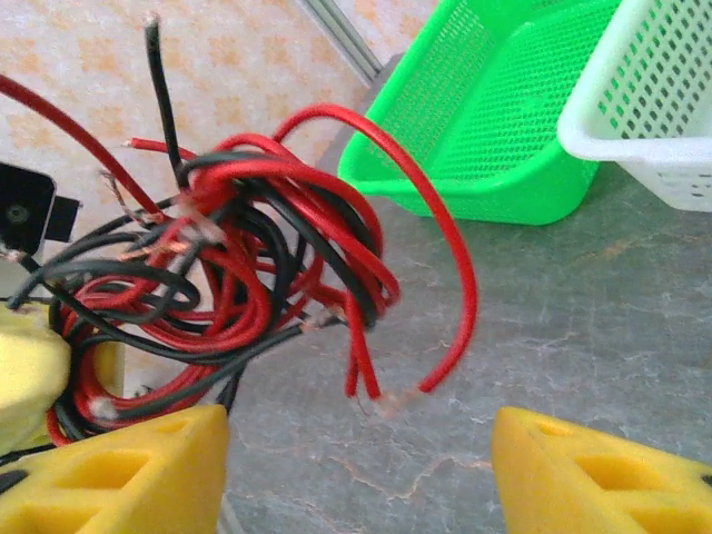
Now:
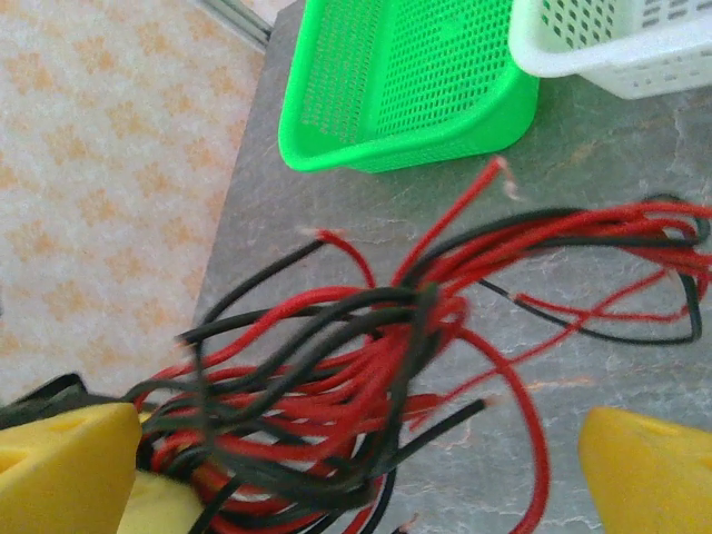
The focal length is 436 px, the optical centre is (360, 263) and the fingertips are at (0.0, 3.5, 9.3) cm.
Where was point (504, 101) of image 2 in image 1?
[541, 173]
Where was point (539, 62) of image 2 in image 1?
[579, 143]
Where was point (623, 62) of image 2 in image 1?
[657, 161]
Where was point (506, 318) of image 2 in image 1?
[489, 388]
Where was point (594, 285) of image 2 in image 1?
[584, 382]
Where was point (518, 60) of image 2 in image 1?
[561, 137]
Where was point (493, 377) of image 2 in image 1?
[457, 443]
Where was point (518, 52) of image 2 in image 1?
[564, 130]
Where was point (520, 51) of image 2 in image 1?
[565, 129]
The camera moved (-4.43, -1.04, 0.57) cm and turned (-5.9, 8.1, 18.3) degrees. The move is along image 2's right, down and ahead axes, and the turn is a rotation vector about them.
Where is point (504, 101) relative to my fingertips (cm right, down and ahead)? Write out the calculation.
Same point in image 1: (541, 173)
Lens distortion: small
With the camera's turn undone = (541, 173) rotated by (5.9, -8.1, -18.3) degrees = (434, 88)
Disparity in x = 434 - 504 = -70 px
Pixels from centre = 434 - 360 = 74 px
Depth = (focal length · move right - pixels from centre · move ahead) / disparity = (436 · (-4.43) - 74 · 0.57) / (-70) = (-1931.48 - 42.18) / (-70) = -1973.66 / (-70) = 28.2 cm
Right of the camera = (x - centre x) · depth / focal length = (504 - 360) · 28.2 / 436 = 9.3 cm
Down from the camera = (y - centre y) · depth / focal length = (101 - 263) · 28.2 / 436 = -10.5 cm
From the fingertips = (right, down, depth) - fingertips = (9.3, -10.5, 28.2) - (0.0, 3.5, 9.3) = (9.3, -14.0, 18.9) cm
Is that point where the fingertips would close? no
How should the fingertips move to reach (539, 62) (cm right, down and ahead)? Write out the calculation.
Same point in image 1: (579, 143)
Lens distortion: small
With the camera's turn undone = (579, 143) rotated by (5.9, -8.1, -18.3) degrees = (461, 48)
Disparity in x = 461 - 539 = -78 px
Pixels from centre = 461 - 360 = 101 px
Depth = (focal length · move right - pixels from centre · move ahead) / disparity = (436 · (-4.43) - 101 · 0.57) / (-78) = (-1931.48 - 57.57) / (-78) = -1989.05 / (-78) = 25.5 cm
Right of the camera = (x - centre x) · depth / focal length = (539 - 360) · 25.5 / 436 = 10.5 cm
Down from the camera = (y - centre y) · depth / focal length = (62 - 263) · 25.5 / 436 = -11.8 cm
From the fingertips = (right, down, depth) - fingertips = (10.5, -11.8, 25.5) - (0.0, 3.5, 9.3) = (10.5, -15.3, 16.2) cm
Is that point where the fingertips would close? no
